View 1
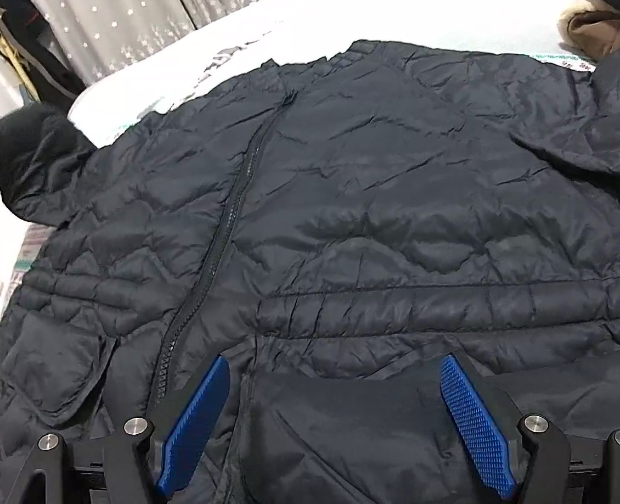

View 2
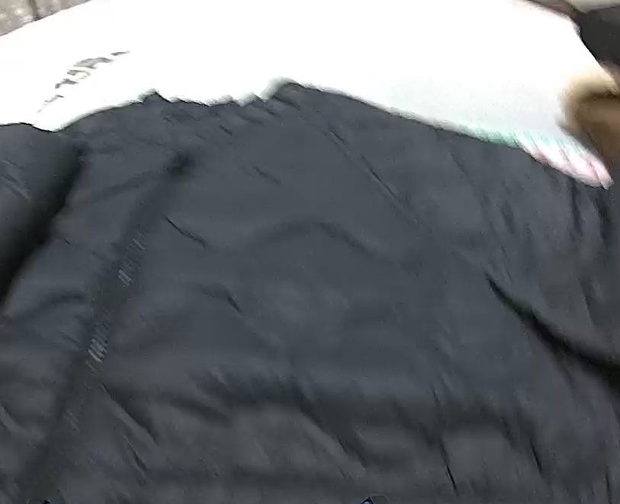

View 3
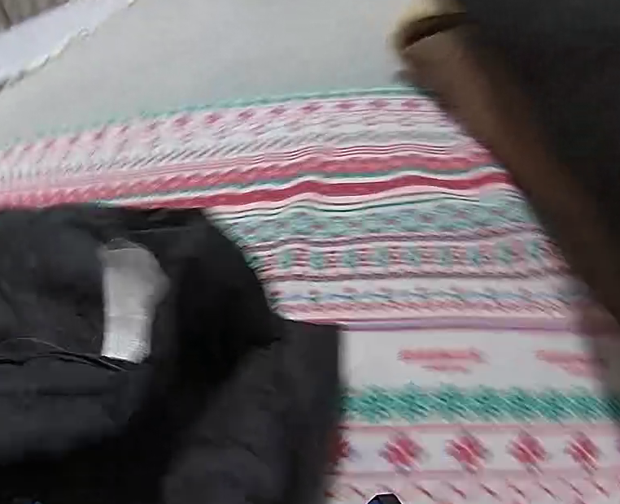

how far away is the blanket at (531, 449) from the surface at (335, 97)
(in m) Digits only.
0.331
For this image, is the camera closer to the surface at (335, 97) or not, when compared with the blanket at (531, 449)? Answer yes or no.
no
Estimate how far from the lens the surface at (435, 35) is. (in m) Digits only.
0.384
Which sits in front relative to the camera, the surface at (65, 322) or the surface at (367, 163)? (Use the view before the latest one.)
surface at (65, 322)
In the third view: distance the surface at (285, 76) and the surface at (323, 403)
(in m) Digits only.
0.375
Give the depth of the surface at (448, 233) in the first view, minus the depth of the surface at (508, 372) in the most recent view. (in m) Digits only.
-0.033
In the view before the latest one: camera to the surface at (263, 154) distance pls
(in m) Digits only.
0.346
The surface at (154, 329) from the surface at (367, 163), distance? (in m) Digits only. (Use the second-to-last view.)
0.197
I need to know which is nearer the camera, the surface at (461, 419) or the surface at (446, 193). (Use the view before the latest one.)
surface at (461, 419)
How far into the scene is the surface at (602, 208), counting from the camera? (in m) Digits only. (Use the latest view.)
0.221
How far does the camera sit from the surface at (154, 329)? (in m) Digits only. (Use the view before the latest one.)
0.227
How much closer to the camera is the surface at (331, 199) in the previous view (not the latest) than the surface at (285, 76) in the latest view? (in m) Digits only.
0.175
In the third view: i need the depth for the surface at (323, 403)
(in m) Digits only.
0.190
